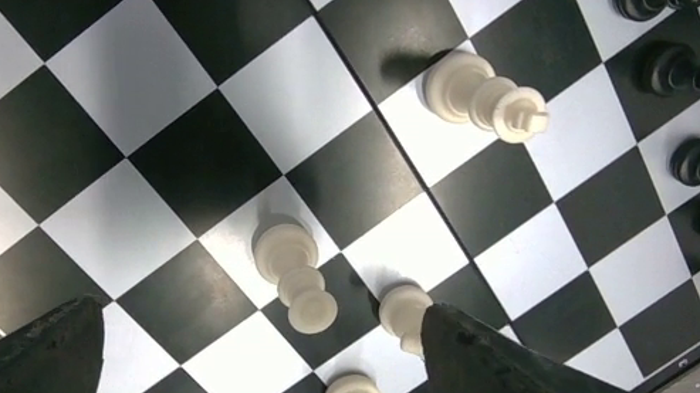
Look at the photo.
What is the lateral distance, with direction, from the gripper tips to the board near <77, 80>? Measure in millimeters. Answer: Left 48mm.
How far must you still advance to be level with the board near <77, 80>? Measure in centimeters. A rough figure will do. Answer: About 5cm.
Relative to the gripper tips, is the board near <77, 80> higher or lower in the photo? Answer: Higher.
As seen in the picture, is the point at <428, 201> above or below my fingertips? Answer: Above.
